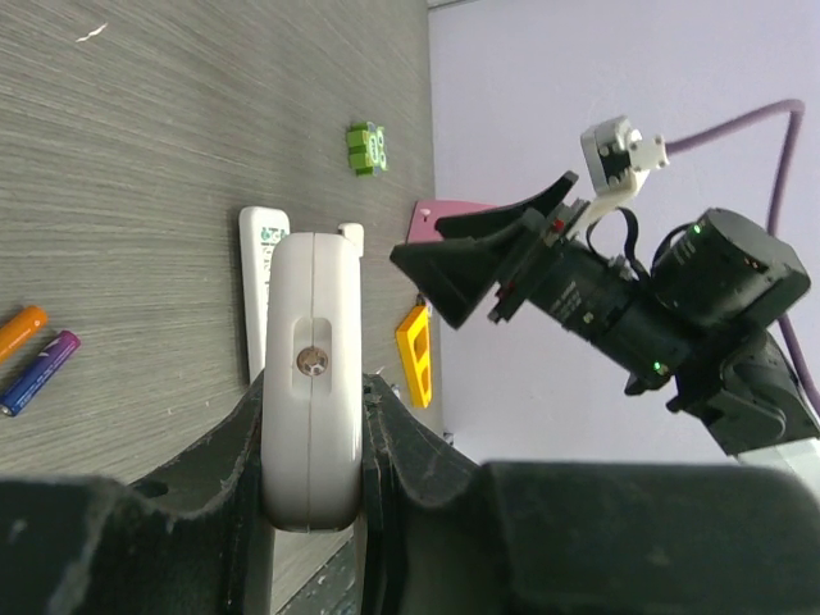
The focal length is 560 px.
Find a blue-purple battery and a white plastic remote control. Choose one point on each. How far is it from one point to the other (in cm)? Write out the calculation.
Blue-purple battery: pixel (63, 346), depth ≈ 24.4 cm
White plastic remote control: pixel (311, 404), depth ≈ 9.6 cm
Offset in the image plane ≈ 11.6 cm
Depth offset = 24.4 - 9.6 = 14.8 cm
Distance = √(offset in the image plane² + depth offset²) = √(11.6² + 14.8²) = 18.8 cm
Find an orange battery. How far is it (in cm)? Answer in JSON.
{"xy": [14, 333], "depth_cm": 22.4}
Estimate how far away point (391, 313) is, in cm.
67.5
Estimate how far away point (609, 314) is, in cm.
37.5
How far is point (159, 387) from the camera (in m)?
0.311
